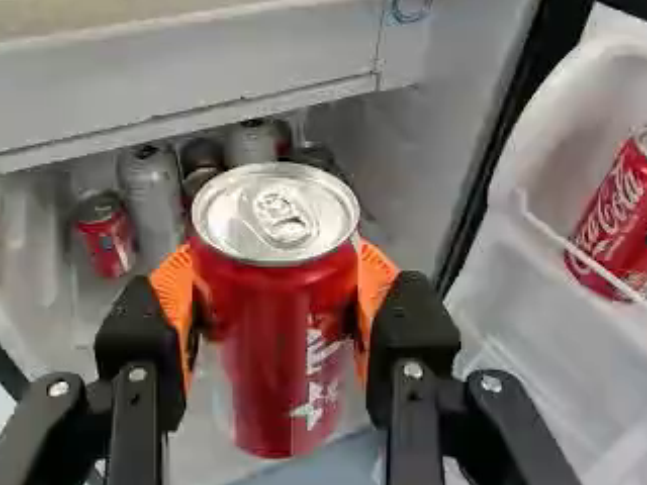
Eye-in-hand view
Input: Depth reading at the spot at pixel (354,71)? Round it.
Output: 41 cm
Input: Find the distance between the silver can at (152,201) and the camera. Round it.
Output: 50 cm
Input: how much further back is the spot at pixel (282,81) compared to the spot at pixel (280,201)
Round it.
Output: 21 cm
Input: How far is the fridge at (138,1) from where the picture was taken? Round it.
Output: 22 cm
Input: how far away is the spot at pixel (405,225) from the camera in this shot
Round it.
Output: 55 cm
Input: From this vantage point, how far off is the spot at pixel (57,304)? Round it.
Output: 46 cm
Input: Is it the case that the spot at pixel (259,130) is closer to the camera than the spot at pixel (162,409)?
Output: no
